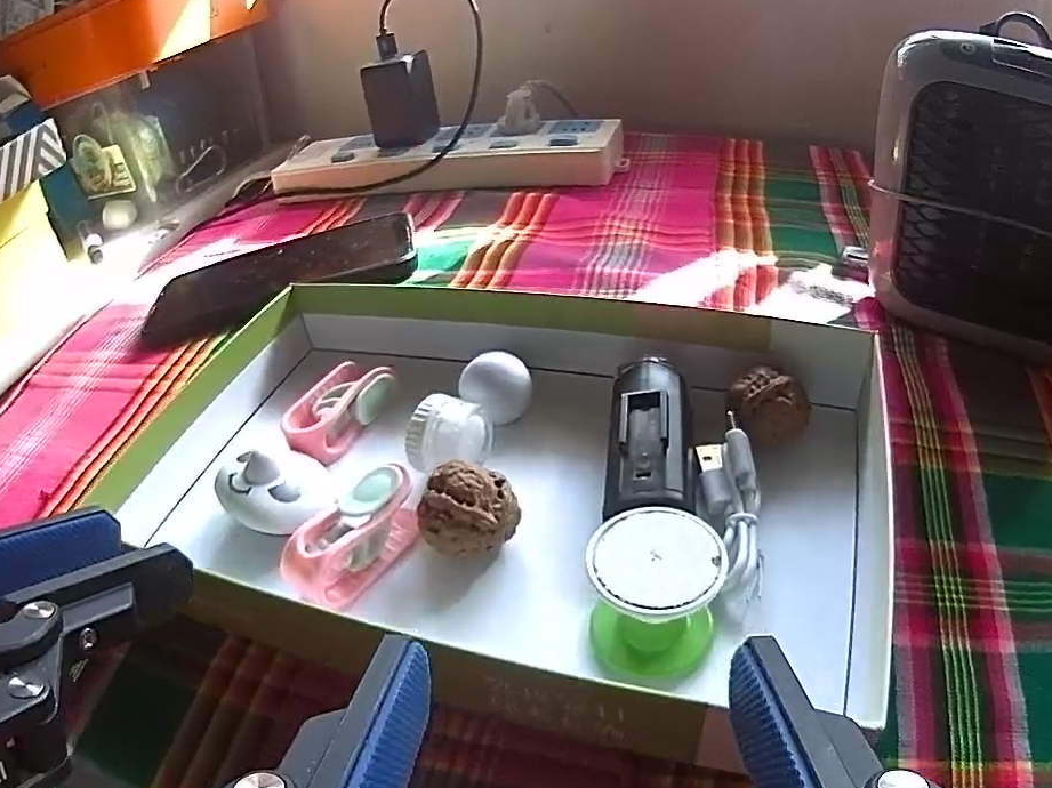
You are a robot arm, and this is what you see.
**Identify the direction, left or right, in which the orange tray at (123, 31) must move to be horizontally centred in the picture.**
Right.

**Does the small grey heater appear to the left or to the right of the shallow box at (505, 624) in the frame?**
Right.

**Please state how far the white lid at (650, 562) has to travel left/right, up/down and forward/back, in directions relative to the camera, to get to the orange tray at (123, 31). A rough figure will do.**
Left 0.37m / up 0.36m / forward 0.22m.

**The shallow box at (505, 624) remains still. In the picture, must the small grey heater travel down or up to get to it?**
Down.

